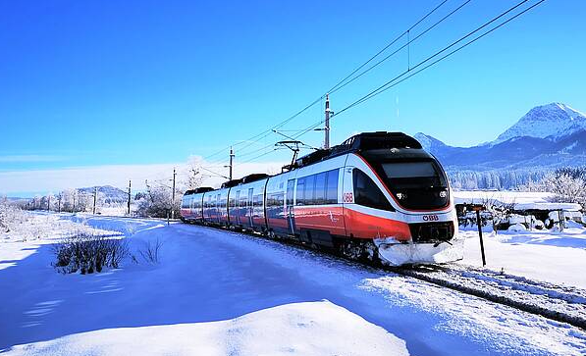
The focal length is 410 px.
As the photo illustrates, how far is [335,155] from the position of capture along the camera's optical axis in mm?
12405

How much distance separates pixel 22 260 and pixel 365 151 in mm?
14504

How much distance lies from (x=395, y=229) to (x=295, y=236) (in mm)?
6739

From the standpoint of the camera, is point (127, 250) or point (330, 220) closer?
point (330, 220)

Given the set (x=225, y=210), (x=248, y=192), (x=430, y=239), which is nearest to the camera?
(x=430, y=239)

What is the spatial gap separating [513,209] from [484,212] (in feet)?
21.2

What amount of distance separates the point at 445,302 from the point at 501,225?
22.4m

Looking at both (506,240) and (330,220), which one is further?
(506,240)

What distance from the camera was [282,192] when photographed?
1712 cm

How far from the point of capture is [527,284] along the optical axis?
23.2 ft

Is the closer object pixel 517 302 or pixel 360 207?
pixel 517 302

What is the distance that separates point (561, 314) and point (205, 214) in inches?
1277

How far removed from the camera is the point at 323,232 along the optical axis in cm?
1278

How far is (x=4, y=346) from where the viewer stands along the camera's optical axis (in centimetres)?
636

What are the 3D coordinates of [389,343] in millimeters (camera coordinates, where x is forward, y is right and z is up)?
(4779, 1108, -1896)

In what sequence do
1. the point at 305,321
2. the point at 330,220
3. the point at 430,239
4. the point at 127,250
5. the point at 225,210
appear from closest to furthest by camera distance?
1. the point at 305,321
2. the point at 430,239
3. the point at 330,220
4. the point at 127,250
5. the point at 225,210

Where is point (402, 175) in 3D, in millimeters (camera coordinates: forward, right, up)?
(9774, 2642, 65)

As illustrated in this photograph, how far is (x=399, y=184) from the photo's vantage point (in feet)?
31.3

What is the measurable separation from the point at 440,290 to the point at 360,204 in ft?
12.2

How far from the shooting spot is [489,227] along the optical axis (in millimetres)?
26443

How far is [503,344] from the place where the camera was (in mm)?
4324

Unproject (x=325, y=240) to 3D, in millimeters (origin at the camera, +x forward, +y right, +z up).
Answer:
(12724, 1009, -1921)

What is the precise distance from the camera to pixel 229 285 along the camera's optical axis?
8.89m
